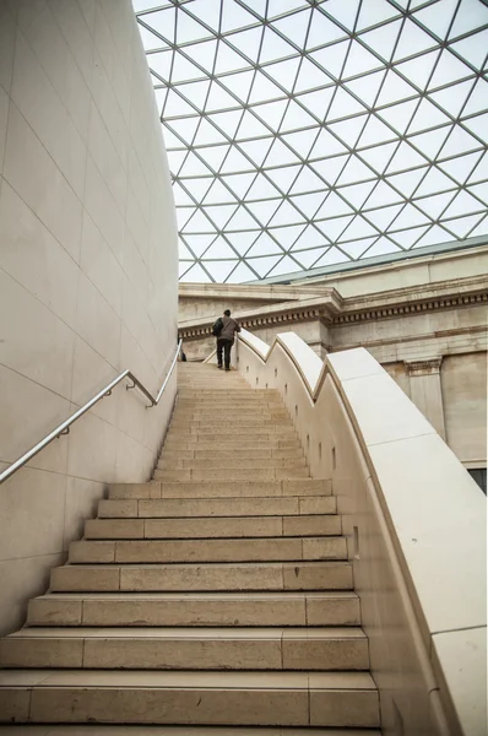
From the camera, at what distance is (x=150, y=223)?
934cm

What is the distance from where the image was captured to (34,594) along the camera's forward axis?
15.8ft

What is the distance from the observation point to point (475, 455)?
17.5 meters

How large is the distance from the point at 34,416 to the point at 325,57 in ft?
90.5

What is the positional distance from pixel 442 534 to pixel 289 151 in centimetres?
3012

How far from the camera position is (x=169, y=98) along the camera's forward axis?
1172 inches

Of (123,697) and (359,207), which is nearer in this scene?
(123,697)

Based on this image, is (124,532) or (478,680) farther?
(124,532)

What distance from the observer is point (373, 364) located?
5.41 meters

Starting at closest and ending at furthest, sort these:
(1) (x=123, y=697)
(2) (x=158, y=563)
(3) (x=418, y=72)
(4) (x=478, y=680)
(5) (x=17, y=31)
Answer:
(4) (x=478, y=680)
(1) (x=123, y=697)
(5) (x=17, y=31)
(2) (x=158, y=563)
(3) (x=418, y=72)

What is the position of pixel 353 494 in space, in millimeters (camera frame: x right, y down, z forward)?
(924, 1068, 4691)

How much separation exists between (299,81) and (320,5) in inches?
148

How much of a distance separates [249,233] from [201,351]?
35.5ft

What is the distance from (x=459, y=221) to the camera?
89.2 ft

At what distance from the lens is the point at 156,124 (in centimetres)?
998

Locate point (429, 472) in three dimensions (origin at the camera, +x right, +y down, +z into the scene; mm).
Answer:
(1144, 646, 3432)

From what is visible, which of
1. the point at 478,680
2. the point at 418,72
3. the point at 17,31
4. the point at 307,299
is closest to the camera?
the point at 478,680

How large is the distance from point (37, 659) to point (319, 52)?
29056mm

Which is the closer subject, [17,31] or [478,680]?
[478,680]

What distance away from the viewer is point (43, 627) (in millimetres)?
4520

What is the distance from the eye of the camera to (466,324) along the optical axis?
62.1 feet

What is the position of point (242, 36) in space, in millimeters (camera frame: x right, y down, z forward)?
(-90, -16198, 27219)

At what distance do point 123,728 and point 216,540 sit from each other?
1967 millimetres
